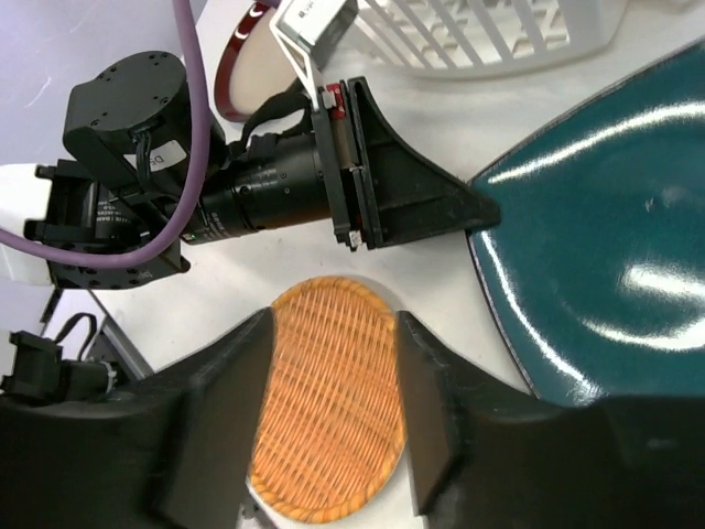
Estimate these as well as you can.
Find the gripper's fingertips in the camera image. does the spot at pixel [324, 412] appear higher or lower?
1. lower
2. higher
1
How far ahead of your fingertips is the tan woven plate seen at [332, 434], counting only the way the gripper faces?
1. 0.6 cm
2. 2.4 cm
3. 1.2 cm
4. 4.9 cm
2
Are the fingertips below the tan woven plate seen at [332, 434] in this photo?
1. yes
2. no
2
